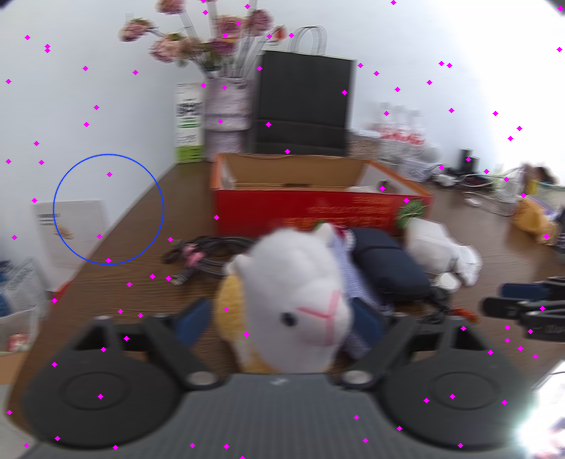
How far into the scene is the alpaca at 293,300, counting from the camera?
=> roughly 10.5 cm
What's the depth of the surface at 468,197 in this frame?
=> roughly 66.8 cm
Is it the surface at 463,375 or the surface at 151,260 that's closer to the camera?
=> the surface at 463,375
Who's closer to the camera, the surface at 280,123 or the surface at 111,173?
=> the surface at 280,123
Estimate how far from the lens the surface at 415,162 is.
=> roughly 71.7 cm
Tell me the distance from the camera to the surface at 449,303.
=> roughly 24.4 cm
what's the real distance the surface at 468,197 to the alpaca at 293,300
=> roughly 82.3 cm
